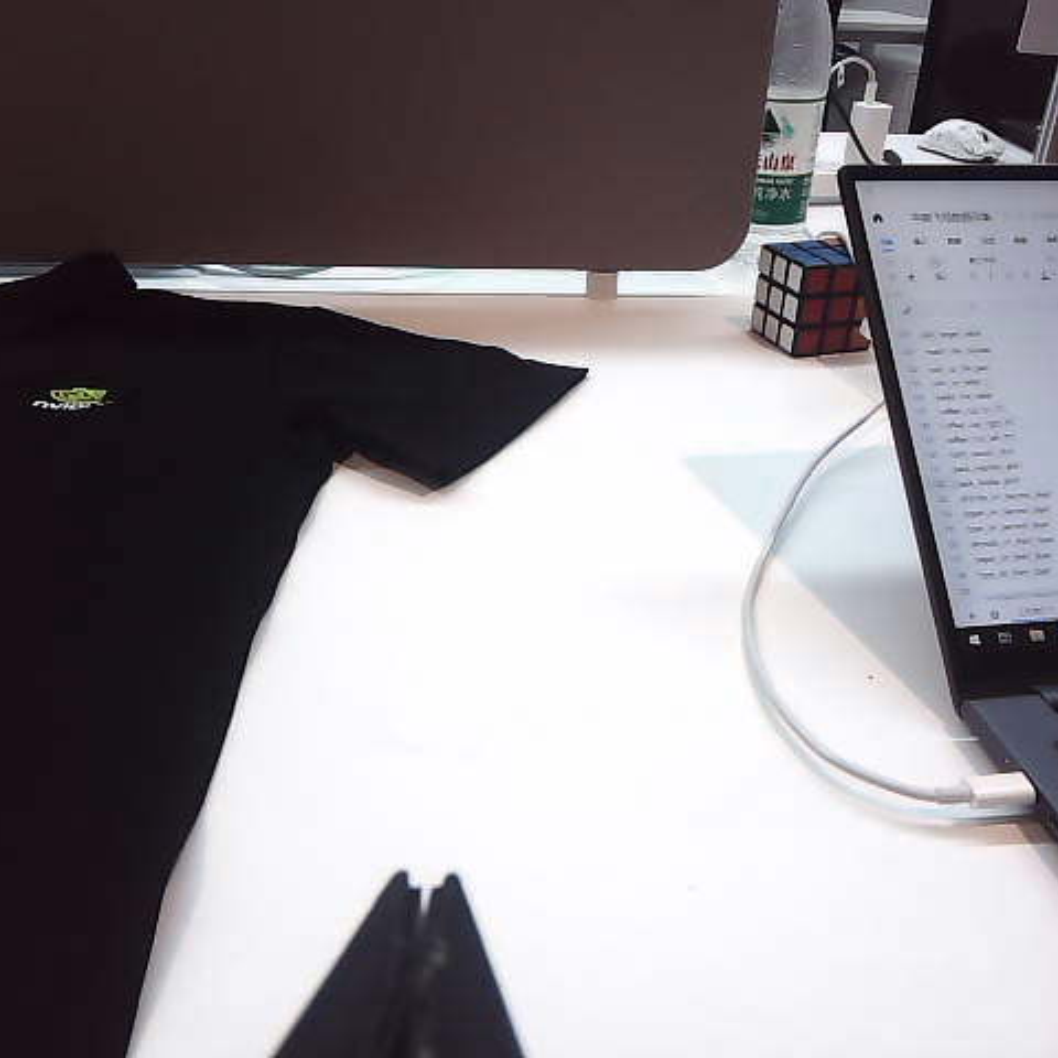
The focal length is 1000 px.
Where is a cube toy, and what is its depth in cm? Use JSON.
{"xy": [807, 309], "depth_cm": 62.0}
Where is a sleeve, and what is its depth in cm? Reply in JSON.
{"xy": [426, 406], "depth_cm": 55.2}
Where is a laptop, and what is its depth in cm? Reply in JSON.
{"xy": [1043, 296], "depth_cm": 37.1}
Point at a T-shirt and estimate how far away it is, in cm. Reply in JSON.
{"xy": [67, 463], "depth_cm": 47.6}
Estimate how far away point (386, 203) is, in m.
0.677
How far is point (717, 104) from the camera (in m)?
0.644
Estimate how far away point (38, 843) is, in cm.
28.2
